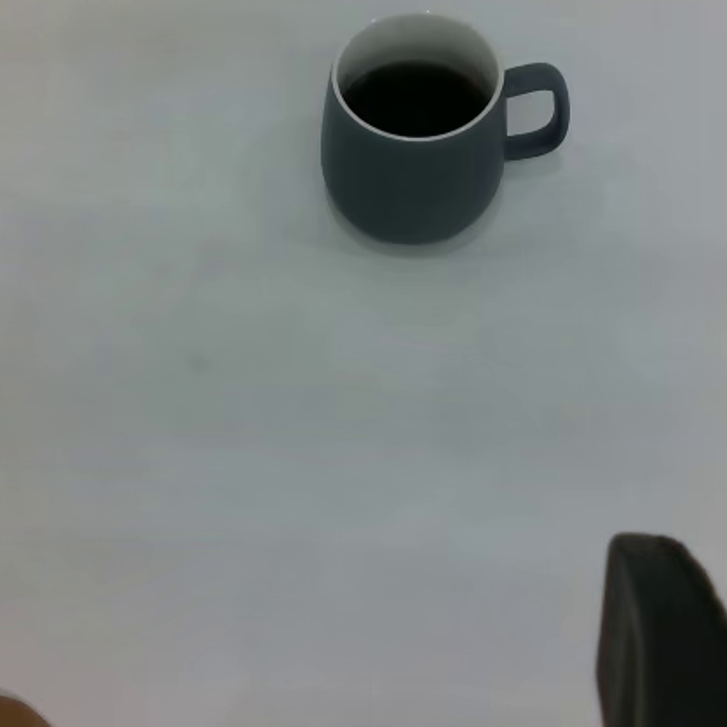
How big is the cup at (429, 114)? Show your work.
Actual size ~ 11.0 cm
Opposite edges: (333, 201), (495, 55)
Size in pixels = sqrt((495 - 333)**2 + (201 - 55)**2) = 218 px
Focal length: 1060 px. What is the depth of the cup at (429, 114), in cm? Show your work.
Distance = focal length * actual size / size in pixels = 1060 * 11.0 / 218 = 53.5 cm
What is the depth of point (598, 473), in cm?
50.5
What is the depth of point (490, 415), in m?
0.52
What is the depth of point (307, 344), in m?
0.54
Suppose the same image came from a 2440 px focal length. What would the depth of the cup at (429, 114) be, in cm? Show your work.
Distance = focal length * actual size / size in pixels = 2440 * 11.0 / 218 = 123.1 cm
